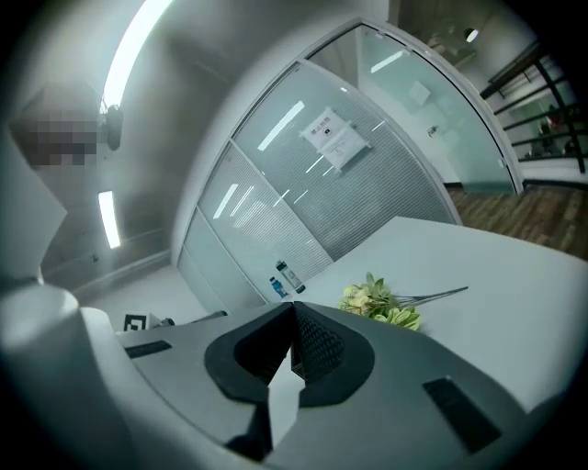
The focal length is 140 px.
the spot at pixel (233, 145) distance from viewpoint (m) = 1.35
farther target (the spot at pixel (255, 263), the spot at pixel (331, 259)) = spot at pixel (255, 263)
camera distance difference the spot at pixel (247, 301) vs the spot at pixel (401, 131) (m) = 1.21
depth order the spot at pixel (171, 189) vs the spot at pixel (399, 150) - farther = spot at pixel (171, 189)
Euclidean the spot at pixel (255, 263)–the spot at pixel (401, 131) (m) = 1.94
